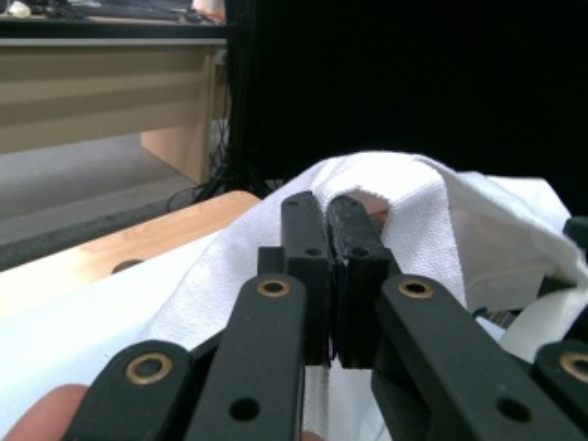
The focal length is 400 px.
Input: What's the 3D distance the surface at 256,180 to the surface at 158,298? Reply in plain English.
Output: A string stretched from the surface at 256,180 to the surface at 158,298 would measure 49.8 in.
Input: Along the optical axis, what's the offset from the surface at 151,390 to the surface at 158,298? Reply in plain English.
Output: Compared with the surface at 151,390, the surface at 158,298 is farther from the lens by 13.7 in.
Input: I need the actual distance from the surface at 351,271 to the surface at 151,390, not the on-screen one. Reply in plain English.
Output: The estimated distance from the surface at 151,390 to the surface at 351,271 is 1.7 in.
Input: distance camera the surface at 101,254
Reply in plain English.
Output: The scene depth at the surface at 101,254 is 18.5 in.
